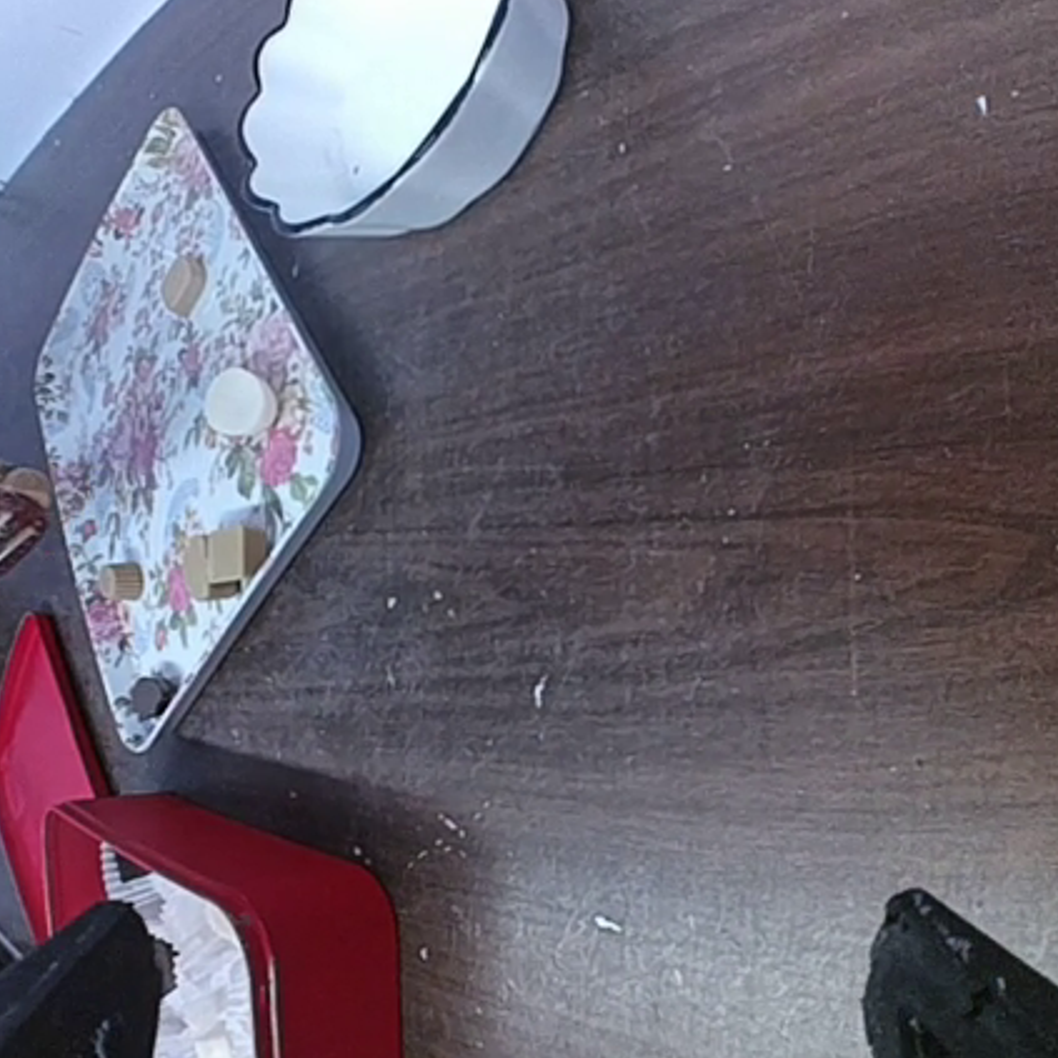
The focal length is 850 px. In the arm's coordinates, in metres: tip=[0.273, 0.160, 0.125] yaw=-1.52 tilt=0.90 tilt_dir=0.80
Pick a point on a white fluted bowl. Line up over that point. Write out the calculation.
White fluted bowl: pixel (411, 73)
Where the gripper would land: (837, 807)
Offset right in the picture ≈ -0.126 m
Offset up in the picture ≈ 0.256 m
Picture right, in the arm's axes = (cos(yaw), sin(yaw)) = (cos(-1.52), sin(-1.52)) = (0.051, -0.999)
Picture up, in the arm's axes = (-sin(yaw), cos(yaw)) = (0.999, 0.051)
Move = offset right * picture right + offset up * picture up = -0.126 * (0.051, -0.999) + 0.256 * (0.999, 0.051) = (0.249, 0.139) m
Goal = tip + move = (0.273, 0.160) + (0.249, 0.139) = (0.522, 0.299) m
Distance to move = sqrt(0.249^2 + 0.139^2) = 0.285 m
Lined up already (within 0.02 m)? 0.285 >= 0.02, so no
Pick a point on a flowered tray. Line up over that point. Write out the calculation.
Flowered tray: pixel (148, 478)
Where the gripper would land: (837, 807)
Offset right in the picture ≈ -0.321 m
Offset up in the picture ≈ 0.129 m
Picture right, in the arm's axes = (cos(yaw), sin(yaw)) = (cos(-1.52), sin(-1.52)) = (0.051, -0.999)
Picture up, in the arm's axes = (-sin(yaw), cos(yaw)) = (0.999, 0.051)
Move = offset right * picture right + offset up * picture up = -0.321 * (0.051, -0.999) + 0.129 * (0.999, 0.051) = (0.113, 0.327) m
Goal = tip + move = (0.273, 0.160) + (0.113, 0.327) = (0.386, 0.487) m
Distance to move = sqrt(0.113^2 + 0.327^2) = 0.346 m
Lined up already (within 0.02 m)? 0.346 >= 0.02, so no
